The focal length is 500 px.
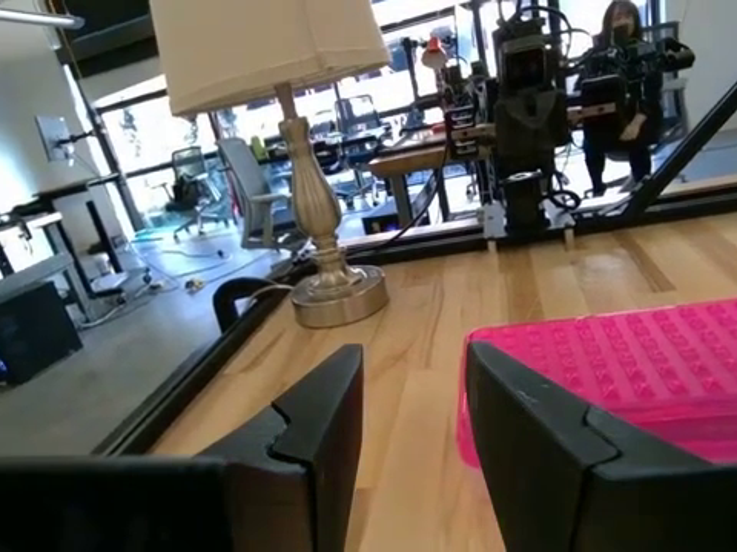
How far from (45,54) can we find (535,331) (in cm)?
498.8

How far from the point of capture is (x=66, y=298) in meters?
3.534

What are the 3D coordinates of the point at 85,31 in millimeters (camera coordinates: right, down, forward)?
(-2426, -2096, 4258)

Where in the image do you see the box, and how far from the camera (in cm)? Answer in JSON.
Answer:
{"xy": [676, 376], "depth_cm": 27.7}

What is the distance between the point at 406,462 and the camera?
0.355 metres

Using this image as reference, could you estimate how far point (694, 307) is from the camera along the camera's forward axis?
0.341m

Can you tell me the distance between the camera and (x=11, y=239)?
331.1 cm

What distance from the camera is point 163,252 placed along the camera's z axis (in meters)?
4.590

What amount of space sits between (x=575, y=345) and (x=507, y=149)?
273 millimetres

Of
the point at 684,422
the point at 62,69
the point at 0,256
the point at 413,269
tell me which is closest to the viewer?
the point at 684,422

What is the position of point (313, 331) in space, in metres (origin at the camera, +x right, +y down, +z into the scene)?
(-0.066, 0.068, 0.606)

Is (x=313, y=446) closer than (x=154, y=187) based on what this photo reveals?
Yes

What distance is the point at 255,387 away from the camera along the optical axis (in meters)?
0.511

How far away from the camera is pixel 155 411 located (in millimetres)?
479

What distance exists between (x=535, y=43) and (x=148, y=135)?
15.375 ft

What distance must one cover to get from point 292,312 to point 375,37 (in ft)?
1.178

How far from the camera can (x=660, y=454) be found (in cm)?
6.0

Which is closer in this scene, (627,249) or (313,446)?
(313,446)
